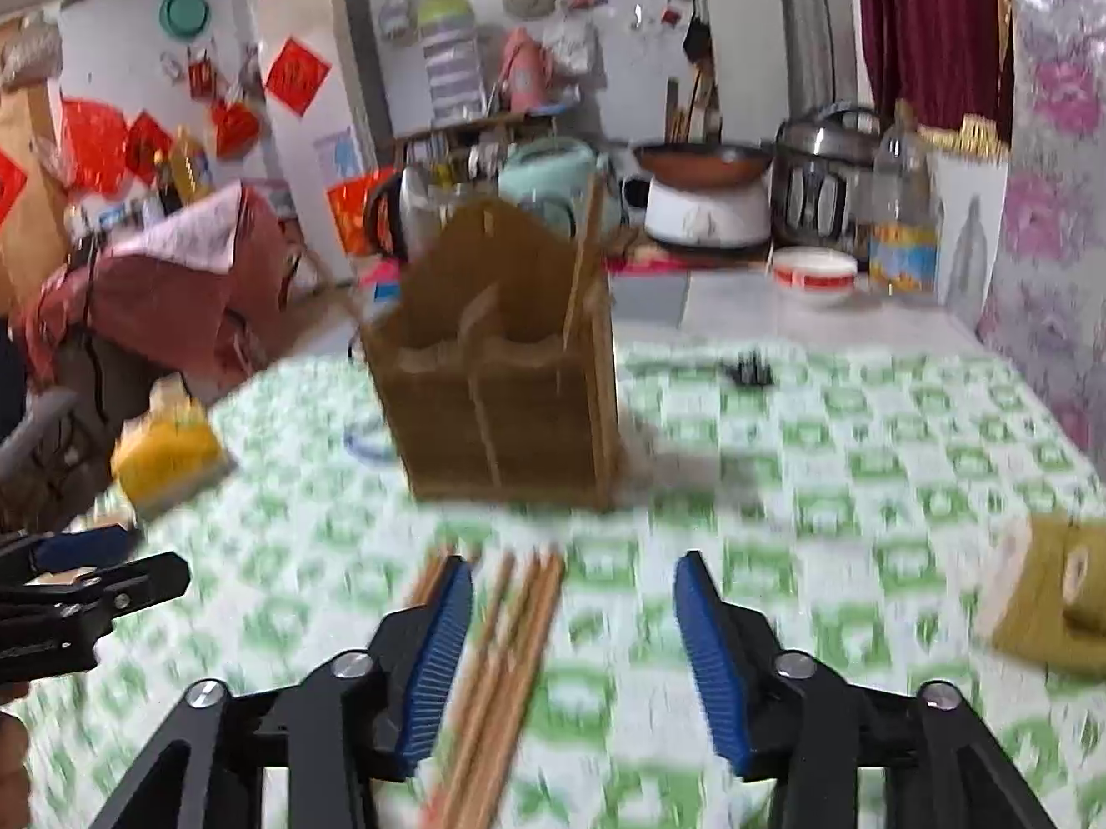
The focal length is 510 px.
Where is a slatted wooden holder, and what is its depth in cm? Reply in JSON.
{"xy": [492, 363], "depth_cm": 28.4}
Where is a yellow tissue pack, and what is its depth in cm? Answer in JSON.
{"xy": [167, 454], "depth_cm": 36.8}
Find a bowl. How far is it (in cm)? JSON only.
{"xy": [821, 277], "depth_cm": 57.6}
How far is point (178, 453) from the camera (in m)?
0.377
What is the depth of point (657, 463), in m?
0.364
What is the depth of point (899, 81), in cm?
64.3
